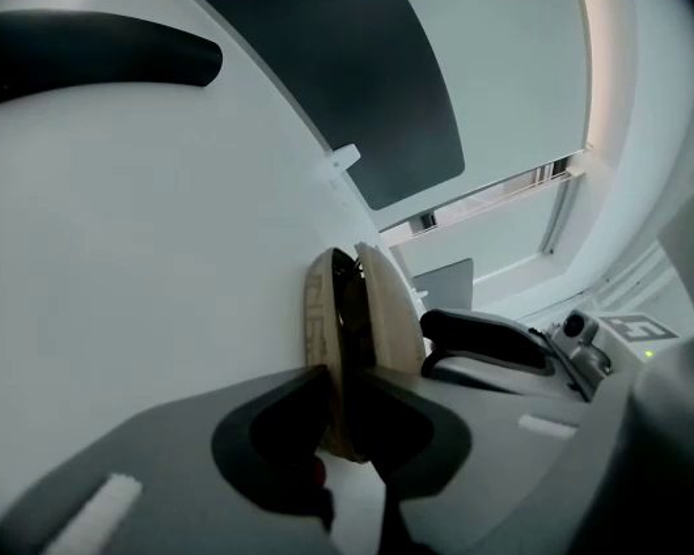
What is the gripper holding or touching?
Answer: A beige, partly open case
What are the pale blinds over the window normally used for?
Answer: They are used to block or soften light coming through the window.
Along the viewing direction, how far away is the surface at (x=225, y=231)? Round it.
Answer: Roughly 0.10 m
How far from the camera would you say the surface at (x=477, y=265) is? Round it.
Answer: Roughly 1.12 m
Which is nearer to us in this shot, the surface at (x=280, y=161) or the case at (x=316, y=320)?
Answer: The case at (x=316, y=320)
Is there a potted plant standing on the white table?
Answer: No, there is no potted plant on the white table.
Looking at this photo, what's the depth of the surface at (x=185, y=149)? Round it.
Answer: Roughly 0.09 m
